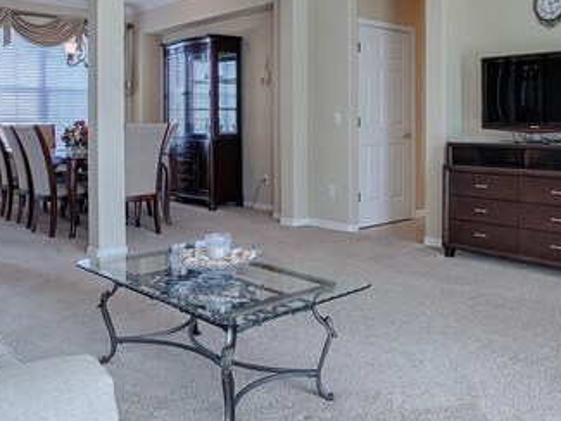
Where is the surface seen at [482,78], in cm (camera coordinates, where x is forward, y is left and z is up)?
(419, -150, 98)

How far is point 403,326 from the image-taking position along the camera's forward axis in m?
2.97

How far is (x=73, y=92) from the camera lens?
841 cm

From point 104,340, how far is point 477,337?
1.72 m

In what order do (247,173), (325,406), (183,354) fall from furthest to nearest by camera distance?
(247,173)
(183,354)
(325,406)

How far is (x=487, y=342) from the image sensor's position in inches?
106

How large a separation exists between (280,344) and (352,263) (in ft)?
5.22

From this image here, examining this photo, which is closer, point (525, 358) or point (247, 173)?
point (525, 358)

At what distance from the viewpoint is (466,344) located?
270cm

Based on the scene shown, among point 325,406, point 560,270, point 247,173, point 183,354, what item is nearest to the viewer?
point 325,406

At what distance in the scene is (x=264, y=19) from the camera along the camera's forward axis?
700cm

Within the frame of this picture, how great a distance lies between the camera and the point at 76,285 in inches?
159

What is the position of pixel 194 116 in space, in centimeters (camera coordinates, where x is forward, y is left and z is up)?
(751, 103, 117)

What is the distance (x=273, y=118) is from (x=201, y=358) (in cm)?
455

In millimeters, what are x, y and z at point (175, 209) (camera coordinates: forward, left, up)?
(7240, 1166, 38)

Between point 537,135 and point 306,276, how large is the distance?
2535 mm

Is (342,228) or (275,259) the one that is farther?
(342,228)

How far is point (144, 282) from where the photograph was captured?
8.13 ft

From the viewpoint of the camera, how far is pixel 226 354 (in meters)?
2.03

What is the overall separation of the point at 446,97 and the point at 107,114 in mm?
2568

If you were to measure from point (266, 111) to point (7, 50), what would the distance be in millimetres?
3330

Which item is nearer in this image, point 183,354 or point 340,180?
point 183,354

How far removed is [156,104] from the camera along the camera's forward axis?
867 cm
